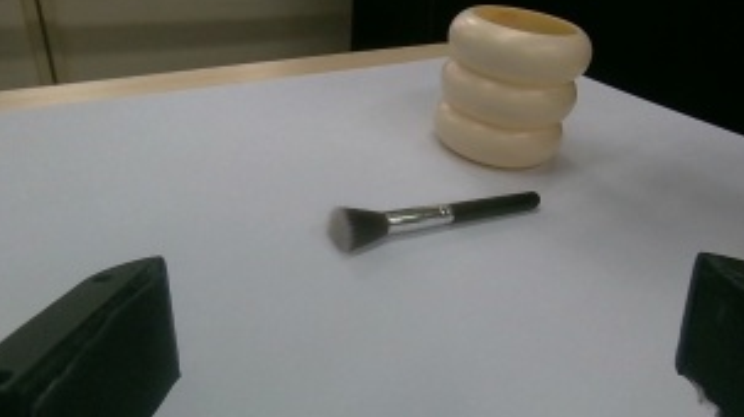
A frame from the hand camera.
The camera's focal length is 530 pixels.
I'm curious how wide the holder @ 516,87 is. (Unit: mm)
The real-world width of the holder @ 516,87 is close to 97 mm.
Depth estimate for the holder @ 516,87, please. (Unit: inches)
The distance from the camera to the holder @ 516,87 is 14.4 in.
